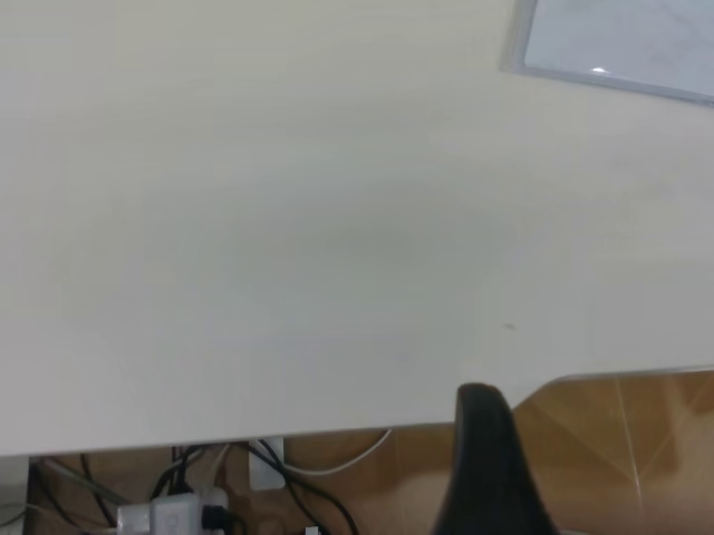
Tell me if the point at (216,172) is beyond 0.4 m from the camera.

Yes.

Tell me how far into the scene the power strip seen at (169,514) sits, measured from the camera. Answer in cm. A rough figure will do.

Roughly 114 cm.

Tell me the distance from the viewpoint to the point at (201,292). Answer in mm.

490 mm from the camera.

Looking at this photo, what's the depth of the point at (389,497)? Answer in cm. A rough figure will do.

It's about 124 cm away.

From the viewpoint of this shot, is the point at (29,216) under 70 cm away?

Yes.

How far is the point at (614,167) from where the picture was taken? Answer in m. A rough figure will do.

I'd say 0.52 m.

